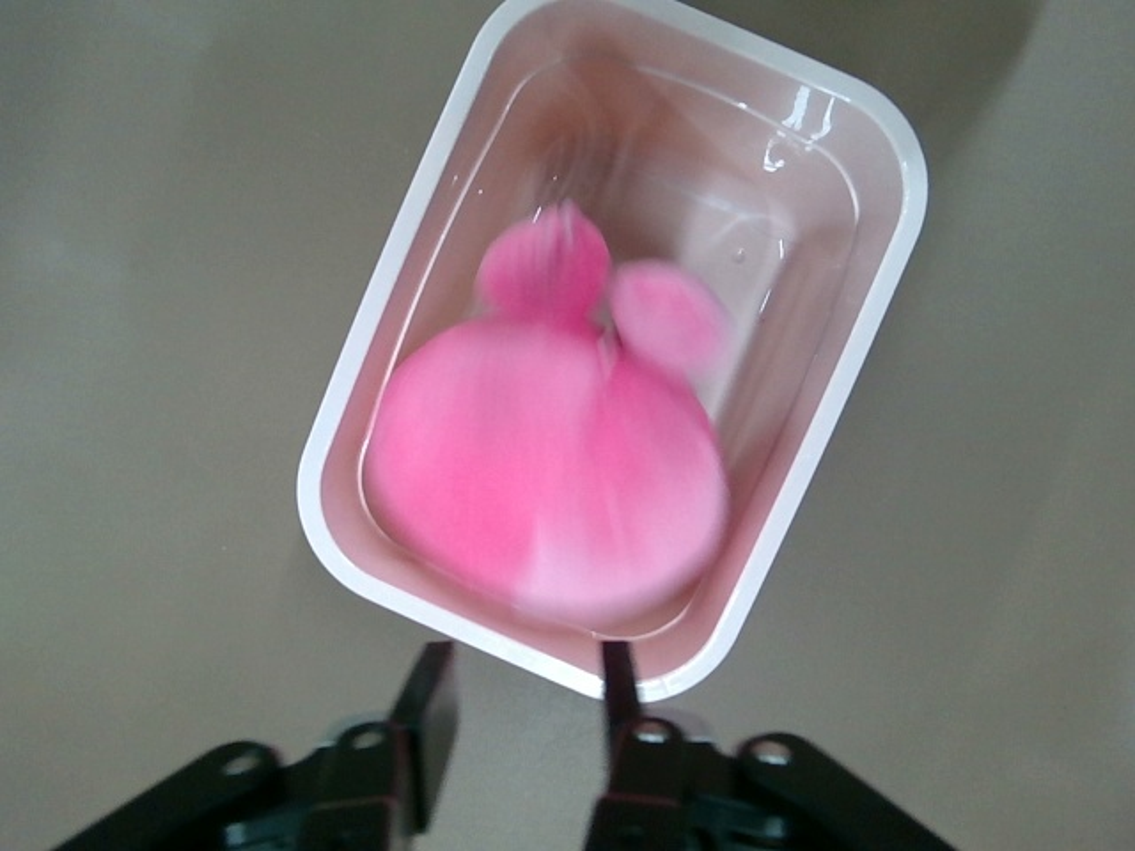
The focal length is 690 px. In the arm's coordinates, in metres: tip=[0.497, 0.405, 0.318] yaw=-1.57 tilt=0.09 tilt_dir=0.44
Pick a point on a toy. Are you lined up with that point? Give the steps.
Toy: pixel (541, 460)
Spot straight below the gripper: (568, 496)
Offset right in the picture ≈ -0.009 m
Offset up in the picture ≈ 0.038 m
Picture right, in the arm's axes = (cos(yaw), sin(yaw)) = (cos(-1.57), sin(-1.57)) = (0.001, -1.000)
Picture up, in the arm's axes = (-sin(yaw), cos(yaw)) = (1.000, 0.001)
Move = offset right · picture right + offset up · picture up = -0.009 · (0.001, -1.000) + 0.038 · (1.000, 0.001) = (0.038, 0.009) m
Goal = tip + move = (0.497, 0.405) + (0.038, 0.009) = (0.535, 0.414) m
Distance to move = √(0.038² + 0.009²) = 0.039 m
Lined up (within 0.02 m)? 0.039 ≥ 0.02, so no
